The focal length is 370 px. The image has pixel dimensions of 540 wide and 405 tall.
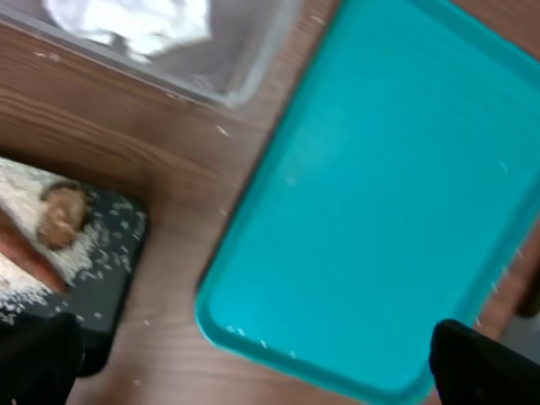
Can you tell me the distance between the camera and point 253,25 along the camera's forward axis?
1.126ft

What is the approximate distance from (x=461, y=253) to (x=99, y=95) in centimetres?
42.1

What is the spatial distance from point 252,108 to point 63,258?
0.24 m

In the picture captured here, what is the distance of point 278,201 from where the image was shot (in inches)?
14.88

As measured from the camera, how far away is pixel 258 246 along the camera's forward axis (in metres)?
0.38

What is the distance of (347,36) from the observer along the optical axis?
0.36 meters

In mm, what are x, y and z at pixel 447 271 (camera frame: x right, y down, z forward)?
(205, 80, 428)

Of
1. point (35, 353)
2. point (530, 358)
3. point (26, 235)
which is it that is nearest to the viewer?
point (35, 353)

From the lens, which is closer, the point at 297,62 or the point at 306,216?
the point at 297,62

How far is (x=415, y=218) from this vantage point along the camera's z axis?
40.7cm

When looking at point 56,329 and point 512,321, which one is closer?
point 56,329

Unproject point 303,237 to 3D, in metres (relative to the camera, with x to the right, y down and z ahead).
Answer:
(0.035, 0.038, 0.390)

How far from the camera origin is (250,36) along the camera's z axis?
345mm

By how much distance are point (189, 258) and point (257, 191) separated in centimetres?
9.8

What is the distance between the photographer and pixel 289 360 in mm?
415

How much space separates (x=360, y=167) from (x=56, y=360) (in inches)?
13.50

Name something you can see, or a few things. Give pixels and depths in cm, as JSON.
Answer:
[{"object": "black tray", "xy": [116, 295], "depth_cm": 36.9}, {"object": "brown chunk", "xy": [61, 214], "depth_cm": 32.2}, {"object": "orange stick", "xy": [10, 241], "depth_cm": 32.2}, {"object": "crumpled white napkin", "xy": [134, 21], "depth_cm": 30.2}]

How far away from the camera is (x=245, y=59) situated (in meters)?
0.35
